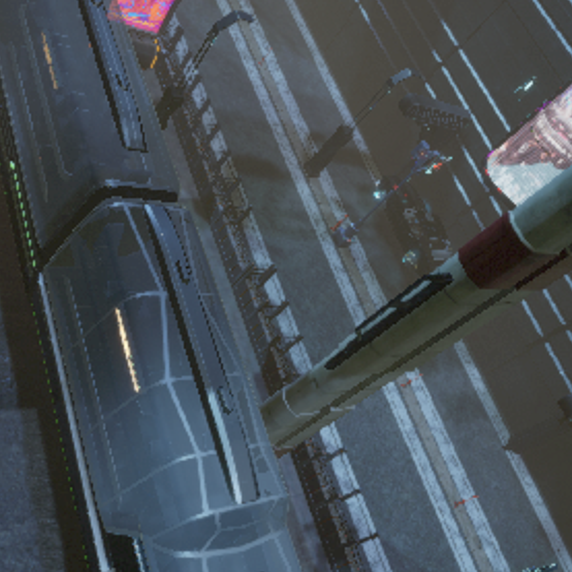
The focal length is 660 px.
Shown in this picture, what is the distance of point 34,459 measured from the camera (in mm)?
15627

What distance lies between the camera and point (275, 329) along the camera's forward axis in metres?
21.3

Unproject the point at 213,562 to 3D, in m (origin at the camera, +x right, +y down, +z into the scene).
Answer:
(-1.45, 5.46, 12.72)

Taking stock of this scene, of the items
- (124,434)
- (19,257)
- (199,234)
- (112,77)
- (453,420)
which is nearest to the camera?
(124,434)

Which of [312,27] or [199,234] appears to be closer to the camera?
[199,234]

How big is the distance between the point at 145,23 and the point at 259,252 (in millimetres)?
10464

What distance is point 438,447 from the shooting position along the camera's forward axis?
22.7m

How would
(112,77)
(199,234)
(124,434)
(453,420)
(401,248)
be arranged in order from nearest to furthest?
1. (124,434)
2. (112,77)
3. (199,234)
4. (453,420)
5. (401,248)

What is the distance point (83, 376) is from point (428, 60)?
2097 cm

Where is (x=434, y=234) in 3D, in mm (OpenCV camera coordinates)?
(5750, -1963, 26277)

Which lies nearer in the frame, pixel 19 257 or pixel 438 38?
pixel 19 257

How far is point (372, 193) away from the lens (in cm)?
2937

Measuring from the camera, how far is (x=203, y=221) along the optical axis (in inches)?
869

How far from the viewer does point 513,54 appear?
25.9 m

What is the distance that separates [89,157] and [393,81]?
12.5 m

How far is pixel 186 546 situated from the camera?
13191mm

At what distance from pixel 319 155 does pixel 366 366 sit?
15107mm

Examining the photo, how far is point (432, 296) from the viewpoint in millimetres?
11815

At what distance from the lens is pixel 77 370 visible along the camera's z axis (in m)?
13.9

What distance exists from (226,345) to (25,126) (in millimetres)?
9427

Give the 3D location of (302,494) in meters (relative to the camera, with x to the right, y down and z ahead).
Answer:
(0.42, 5.86, 18.28)

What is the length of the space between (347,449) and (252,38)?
19734mm
